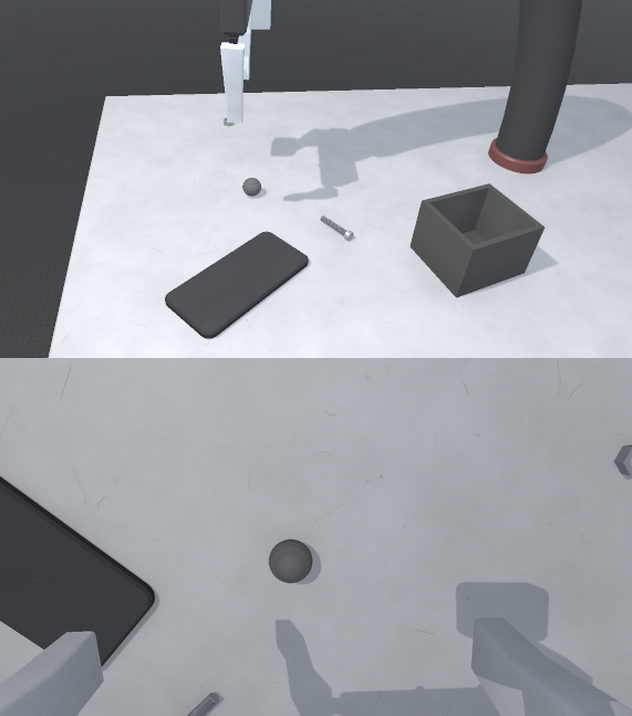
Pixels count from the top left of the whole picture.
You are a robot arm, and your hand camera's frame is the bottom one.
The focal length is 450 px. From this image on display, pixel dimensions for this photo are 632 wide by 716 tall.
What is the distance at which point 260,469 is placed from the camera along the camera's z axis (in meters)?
0.258

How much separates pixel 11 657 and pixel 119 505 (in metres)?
0.127

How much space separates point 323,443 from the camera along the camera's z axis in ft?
0.835

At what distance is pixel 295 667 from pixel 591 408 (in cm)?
23.2

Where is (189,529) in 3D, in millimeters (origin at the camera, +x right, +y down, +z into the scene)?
(-74, -4, 267)

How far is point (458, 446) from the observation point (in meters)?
0.256

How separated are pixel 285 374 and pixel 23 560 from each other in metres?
0.184

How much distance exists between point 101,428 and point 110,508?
1.77 inches

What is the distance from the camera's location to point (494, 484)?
26.3 cm

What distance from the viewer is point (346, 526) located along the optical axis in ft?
0.880

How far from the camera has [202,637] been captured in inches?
11.30

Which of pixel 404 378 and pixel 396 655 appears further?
pixel 396 655

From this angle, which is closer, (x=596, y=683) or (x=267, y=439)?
(x=267, y=439)

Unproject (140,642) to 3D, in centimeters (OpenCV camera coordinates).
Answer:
(-11.1, 6.7, 28.7)

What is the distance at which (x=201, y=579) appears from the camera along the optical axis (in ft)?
0.906

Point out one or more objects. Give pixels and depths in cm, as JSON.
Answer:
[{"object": "ball", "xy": [290, 560], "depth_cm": 24.8}, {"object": "phone", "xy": [62, 579], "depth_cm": 26.6}]

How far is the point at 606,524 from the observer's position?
10.65 inches

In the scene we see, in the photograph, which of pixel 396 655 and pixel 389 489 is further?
pixel 396 655
